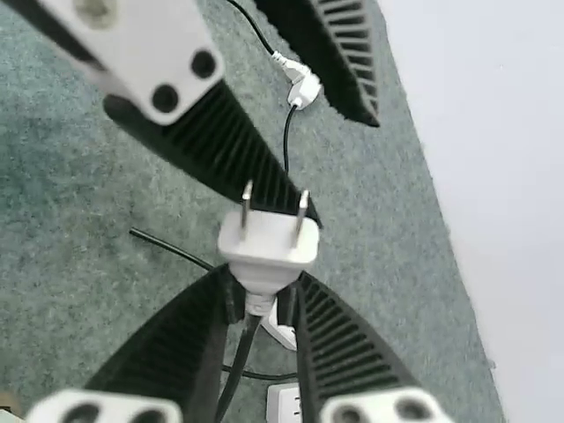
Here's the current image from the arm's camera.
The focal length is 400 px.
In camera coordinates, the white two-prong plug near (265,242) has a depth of 3.9 inches.
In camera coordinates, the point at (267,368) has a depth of 14.1 inches.
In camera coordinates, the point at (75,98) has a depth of 12.0 inches.
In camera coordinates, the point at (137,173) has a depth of 12.7 inches.
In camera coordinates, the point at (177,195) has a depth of 13.3 inches.
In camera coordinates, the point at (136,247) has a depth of 12.2 inches.
